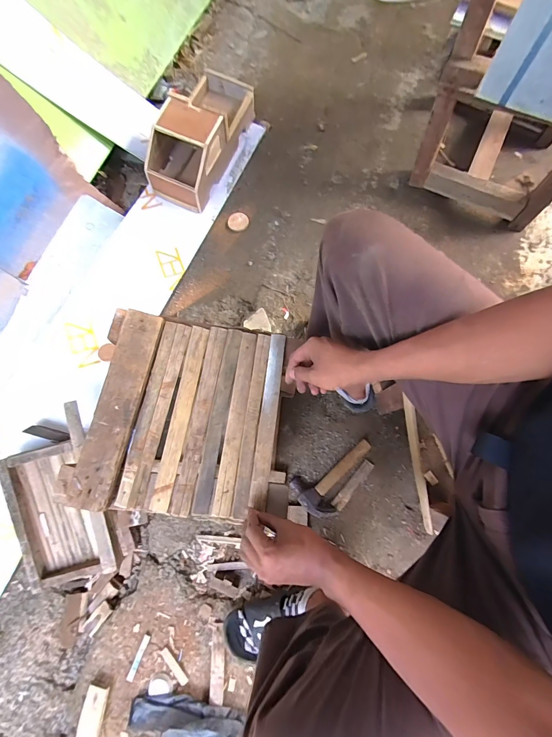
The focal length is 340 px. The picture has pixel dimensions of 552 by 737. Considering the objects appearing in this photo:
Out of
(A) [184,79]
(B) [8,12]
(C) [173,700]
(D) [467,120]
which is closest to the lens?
(C) [173,700]

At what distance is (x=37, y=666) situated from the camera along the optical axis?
0.76 meters

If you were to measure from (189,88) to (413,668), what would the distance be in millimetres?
1525

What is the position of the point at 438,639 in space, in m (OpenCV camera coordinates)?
(0.145, 0.243, 0.302)

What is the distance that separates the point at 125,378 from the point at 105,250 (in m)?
0.63

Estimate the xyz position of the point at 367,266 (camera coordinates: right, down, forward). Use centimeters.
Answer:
(11.3, -12.5, 41.7)

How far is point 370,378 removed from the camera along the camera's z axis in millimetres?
447

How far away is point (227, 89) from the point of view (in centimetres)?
103.6

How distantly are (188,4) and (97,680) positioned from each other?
1.94m

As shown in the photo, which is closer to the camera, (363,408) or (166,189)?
(363,408)

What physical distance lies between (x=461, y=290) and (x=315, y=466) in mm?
563

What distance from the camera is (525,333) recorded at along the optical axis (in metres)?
0.34

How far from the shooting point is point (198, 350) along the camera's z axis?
0.57 m

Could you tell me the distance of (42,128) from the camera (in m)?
0.89

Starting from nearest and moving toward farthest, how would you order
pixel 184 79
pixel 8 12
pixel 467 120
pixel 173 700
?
pixel 173 700 < pixel 8 12 < pixel 467 120 < pixel 184 79

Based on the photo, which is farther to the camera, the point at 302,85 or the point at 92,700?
the point at 302,85

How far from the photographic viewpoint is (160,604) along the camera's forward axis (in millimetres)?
776

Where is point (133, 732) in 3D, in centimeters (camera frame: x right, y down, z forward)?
(-29.9, 76.4, 71.1)

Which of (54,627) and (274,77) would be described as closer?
(54,627)

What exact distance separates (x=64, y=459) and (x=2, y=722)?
0.57 m

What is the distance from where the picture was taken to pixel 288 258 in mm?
970

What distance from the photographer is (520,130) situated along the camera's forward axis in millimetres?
971

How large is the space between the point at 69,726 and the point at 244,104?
1.64m
